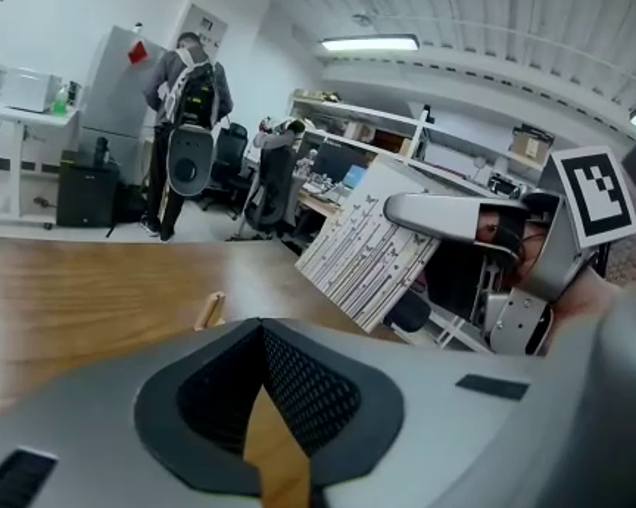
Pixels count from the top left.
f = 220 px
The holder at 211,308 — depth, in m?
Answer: Roughly 0.28 metres.
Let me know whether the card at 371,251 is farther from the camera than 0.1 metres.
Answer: Yes
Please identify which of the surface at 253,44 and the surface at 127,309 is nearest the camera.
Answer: Closer: the surface at 127,309
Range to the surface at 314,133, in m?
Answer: Roughly 2.92 metres from the viewpoint.
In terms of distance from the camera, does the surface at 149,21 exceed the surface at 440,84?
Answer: No
